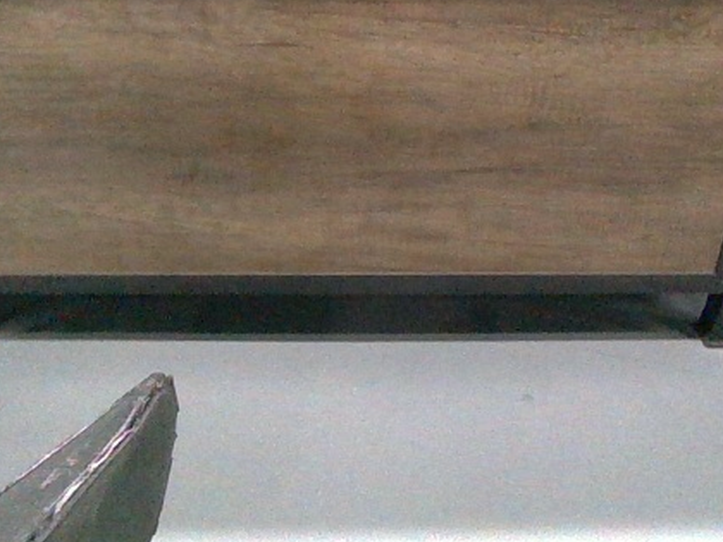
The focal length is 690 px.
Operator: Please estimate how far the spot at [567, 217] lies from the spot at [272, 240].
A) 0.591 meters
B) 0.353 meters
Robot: B) 0.353 meters
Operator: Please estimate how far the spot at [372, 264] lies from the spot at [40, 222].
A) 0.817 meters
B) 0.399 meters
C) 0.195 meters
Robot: B) 0.399 meters
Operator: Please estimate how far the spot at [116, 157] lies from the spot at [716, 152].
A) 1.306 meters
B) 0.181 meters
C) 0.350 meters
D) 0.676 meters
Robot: D) 0.676 meters
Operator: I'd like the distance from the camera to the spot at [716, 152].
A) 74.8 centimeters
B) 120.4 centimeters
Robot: A) 74.8 centimeters
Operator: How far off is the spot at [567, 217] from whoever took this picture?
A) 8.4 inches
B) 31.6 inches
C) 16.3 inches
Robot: B) 31.6 inches
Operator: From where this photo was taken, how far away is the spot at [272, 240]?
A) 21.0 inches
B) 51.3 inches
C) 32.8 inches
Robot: C) 32.8 inches
